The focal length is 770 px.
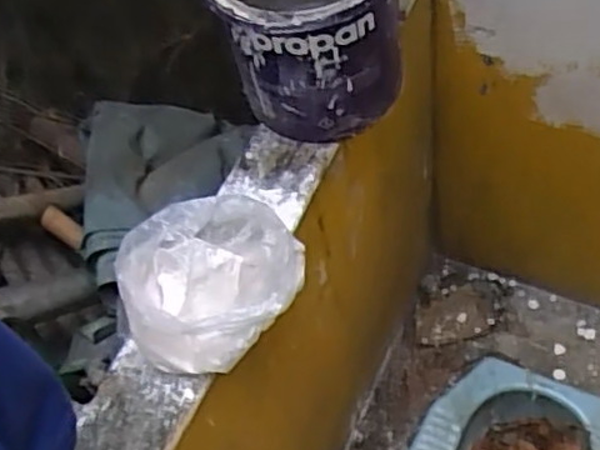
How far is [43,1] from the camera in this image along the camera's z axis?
1294 millimetres

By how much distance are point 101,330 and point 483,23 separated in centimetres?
67.9

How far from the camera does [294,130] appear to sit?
819mm

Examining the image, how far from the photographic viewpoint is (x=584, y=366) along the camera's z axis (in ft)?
4.511

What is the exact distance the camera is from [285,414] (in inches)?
35.45

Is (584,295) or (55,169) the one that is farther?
(55,169)

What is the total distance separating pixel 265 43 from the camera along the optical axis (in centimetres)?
70.8

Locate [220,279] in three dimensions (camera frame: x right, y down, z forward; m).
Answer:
(-0.071, 0.049, 0.718)

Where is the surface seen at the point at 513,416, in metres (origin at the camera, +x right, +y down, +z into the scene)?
(0.381, 0.342, 1.365)

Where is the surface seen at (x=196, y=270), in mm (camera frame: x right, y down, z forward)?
(-92, 41, 722)

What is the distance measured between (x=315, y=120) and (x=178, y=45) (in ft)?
1.794

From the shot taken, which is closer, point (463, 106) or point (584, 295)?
point (463, 106)

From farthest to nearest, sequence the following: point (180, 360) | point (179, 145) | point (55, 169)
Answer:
point (55, 169) → point (179, 145) → point (180, 360)

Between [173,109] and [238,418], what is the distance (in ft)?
2.252

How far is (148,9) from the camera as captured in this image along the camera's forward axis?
1.224 metres

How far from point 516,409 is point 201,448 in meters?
0.795

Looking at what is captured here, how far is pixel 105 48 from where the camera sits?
133.5 centimetres

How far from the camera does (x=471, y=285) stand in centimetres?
145.3

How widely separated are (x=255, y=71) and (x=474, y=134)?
49.5 centimetres

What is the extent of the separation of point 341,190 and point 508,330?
69.9 centimetres

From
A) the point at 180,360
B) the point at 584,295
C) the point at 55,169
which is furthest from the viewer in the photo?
the point at 55,169

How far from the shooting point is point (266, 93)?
77.7 cm

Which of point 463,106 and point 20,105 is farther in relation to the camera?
point 20,105
